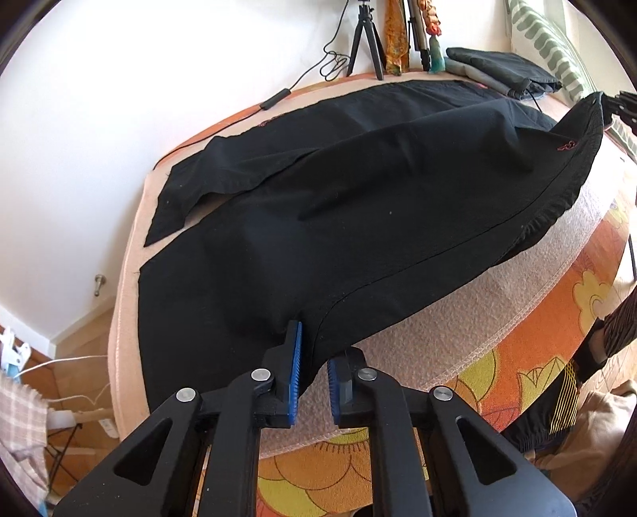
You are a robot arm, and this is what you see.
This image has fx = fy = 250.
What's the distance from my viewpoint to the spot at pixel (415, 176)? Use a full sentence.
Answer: In camera coordinates, the spot at pixel (415, 176) has a depth of 16.8 cm.
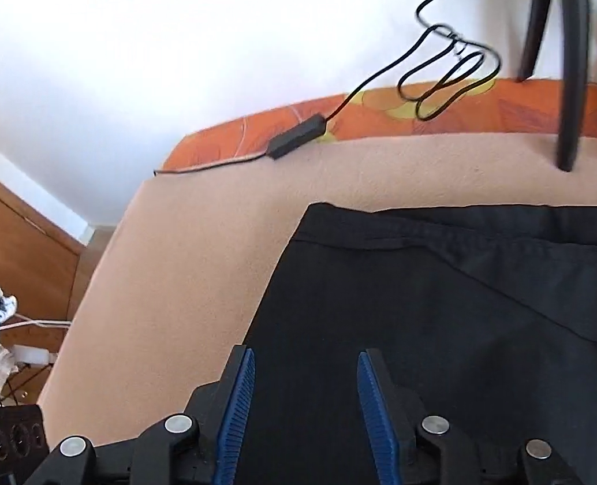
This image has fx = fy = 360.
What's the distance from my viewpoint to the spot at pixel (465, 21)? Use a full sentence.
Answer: In camera coordinates, the spot at pixel (465, 21) has a depth of 23.5 cm.
